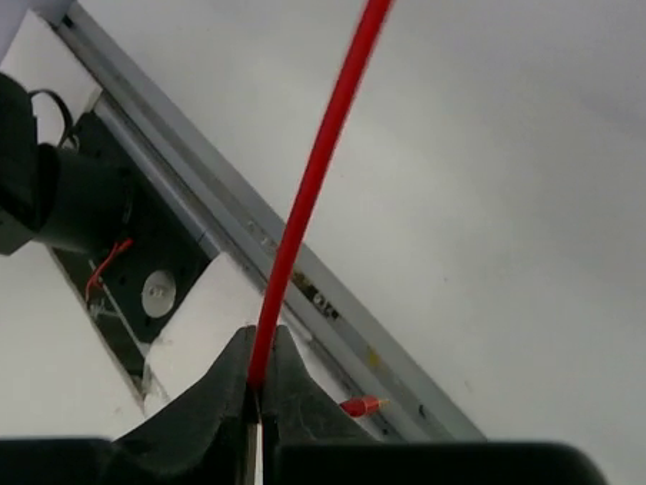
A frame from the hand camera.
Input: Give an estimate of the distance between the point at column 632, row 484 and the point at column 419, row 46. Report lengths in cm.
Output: 19.9
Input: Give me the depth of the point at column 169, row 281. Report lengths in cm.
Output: 33.1
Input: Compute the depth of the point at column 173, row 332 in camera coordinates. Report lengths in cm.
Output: 32.0
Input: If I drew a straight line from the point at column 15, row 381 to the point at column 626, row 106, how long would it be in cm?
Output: 43.6
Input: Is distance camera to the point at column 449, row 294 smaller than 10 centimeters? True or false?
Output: false
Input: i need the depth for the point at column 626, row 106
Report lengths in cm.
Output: 21.5
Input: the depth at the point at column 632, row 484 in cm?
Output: 18.6
